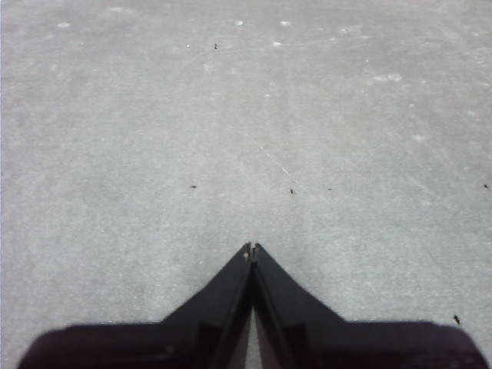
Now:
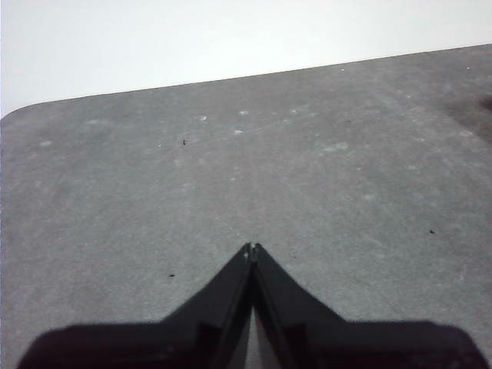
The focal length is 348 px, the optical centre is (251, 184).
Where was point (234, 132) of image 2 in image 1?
[272, 44]
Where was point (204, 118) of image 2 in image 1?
[240, 22]
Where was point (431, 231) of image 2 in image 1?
[485, 185]
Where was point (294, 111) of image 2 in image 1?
[343, 30]
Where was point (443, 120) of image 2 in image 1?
out of view
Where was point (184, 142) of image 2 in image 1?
[215, 46]
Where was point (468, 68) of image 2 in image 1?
out of view
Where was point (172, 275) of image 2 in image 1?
[194, 186]
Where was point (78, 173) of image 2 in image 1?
[97, 62]
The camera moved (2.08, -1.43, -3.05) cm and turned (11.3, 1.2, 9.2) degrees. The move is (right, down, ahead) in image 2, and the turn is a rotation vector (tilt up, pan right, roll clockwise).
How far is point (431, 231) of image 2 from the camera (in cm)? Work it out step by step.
Match in image 1: (485, 185)
Lens distortion: small
Without the rotation = (485, 185) rotated by (-11.3, -1.2, -9.2) degrees = (479, 217)
Shift in x = 479 - 431 = 48 px
Pixels from centre = 479 - 251 = 228 px
Depth = (focal length * move right - pixels from centre * move ahead) / shift = (348 * 2.08 - 228 * (-3.05)) / 48 = (723.84 - (-695.4)) / 48 = 1419.24 / 48 = 29.6 cm
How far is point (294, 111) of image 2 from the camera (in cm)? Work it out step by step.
Match in image 1: (343, 30)
Lens distortion: small
Without the rotation = (343, 30) rotated by (-11.3, -1.2, -9.2) degrees = (311, 96)
Shift in x = 311 - 294 = 17 px
Pixels from centre = 311 - 251 = 60 px
Depth = (focal length * move right - pixels from centre * move ahead) / shift = (348 * 2.08 - 60 * (-3.05)) / 17 = (723.84 - (-183)) / 17 = 906.84 / 17 = 53.3 cm
